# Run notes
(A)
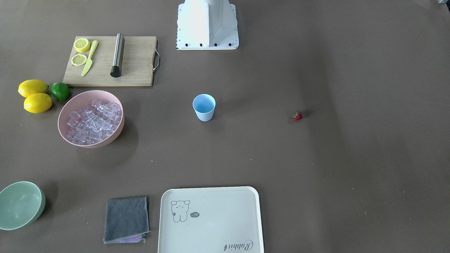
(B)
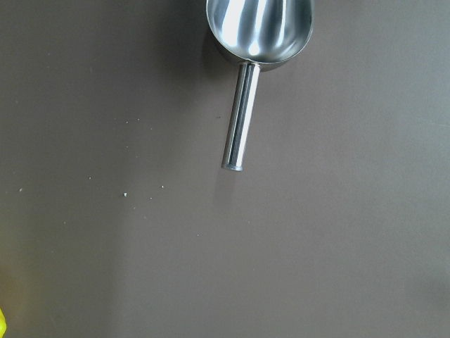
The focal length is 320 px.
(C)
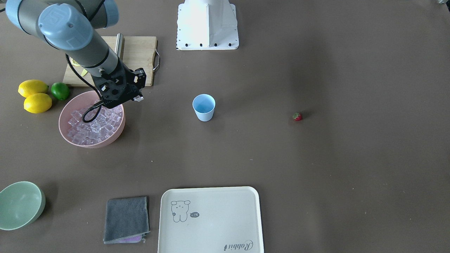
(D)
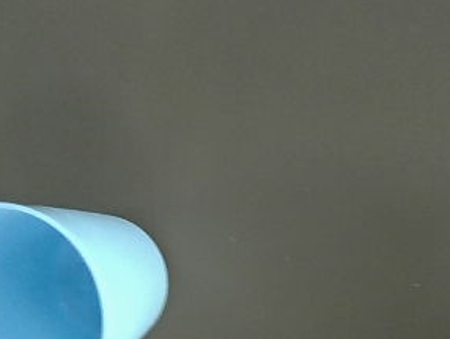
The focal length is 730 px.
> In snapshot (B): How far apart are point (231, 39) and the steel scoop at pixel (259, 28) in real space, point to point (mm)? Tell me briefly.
Straight-line distance, point (231, 39) to the steel scoop at pixel (259, 28): 30mm.
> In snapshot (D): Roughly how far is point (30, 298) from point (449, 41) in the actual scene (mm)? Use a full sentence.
The estimated distance from point (449, 41) to point (30, 298) is 206mm.
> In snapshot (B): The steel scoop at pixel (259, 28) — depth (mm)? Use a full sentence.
The steel scoop at pixel (259, 28) is at a depth of 304mm.
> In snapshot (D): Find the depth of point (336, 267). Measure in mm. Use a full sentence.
The distance between the lens and point (336, 267) is 301mm.
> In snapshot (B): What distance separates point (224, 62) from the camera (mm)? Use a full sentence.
The estimated depth of point (224, 62) from the camera is 325mm.
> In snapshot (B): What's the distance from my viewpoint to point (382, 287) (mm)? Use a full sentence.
The camera sees point (382, 287) at a depth of 363mm.
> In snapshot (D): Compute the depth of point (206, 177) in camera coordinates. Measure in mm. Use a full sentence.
Point (206, 177) is at a depth of 318mm.
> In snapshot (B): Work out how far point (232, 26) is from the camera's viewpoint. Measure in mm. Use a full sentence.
The range from the camera to point (232, 26) is 297mm.
